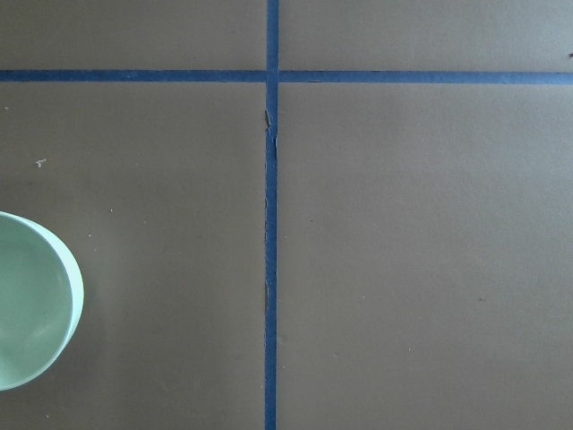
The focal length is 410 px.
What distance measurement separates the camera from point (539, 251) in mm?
368

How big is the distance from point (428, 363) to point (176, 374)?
22.5cm

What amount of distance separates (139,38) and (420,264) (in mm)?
315

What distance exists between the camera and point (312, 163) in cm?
36.3

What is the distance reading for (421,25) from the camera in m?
0.360

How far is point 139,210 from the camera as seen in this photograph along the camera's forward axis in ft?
1.192

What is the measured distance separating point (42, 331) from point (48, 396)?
0.065 m

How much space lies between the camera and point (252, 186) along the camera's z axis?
1.192 feet

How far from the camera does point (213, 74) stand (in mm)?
359

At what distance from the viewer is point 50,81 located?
1.173 ft

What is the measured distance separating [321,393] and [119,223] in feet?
0.771

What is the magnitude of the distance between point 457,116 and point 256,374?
29.0 cm

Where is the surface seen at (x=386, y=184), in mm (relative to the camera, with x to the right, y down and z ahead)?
(87, -26, 365)

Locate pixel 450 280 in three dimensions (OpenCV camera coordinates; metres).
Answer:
(0.145, 0.060, 0.369)

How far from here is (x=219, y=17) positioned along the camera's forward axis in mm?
357

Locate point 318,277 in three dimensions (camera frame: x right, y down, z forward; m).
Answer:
(0.027, 0.056, 0.367)

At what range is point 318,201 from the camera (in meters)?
0.365

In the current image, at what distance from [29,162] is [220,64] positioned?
188 mm
